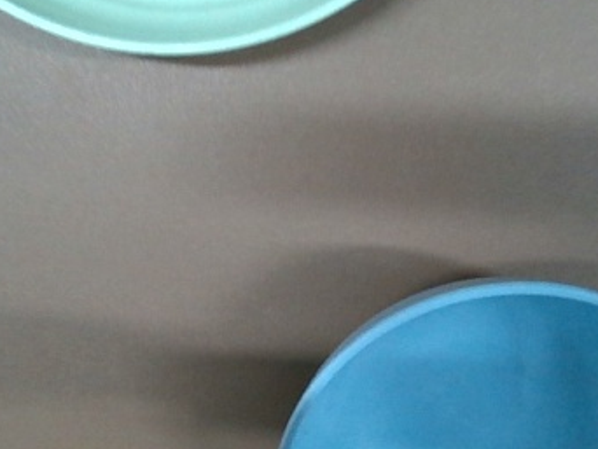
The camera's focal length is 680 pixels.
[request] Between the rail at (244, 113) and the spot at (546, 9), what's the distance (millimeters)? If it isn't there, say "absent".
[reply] absent
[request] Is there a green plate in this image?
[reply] Yes
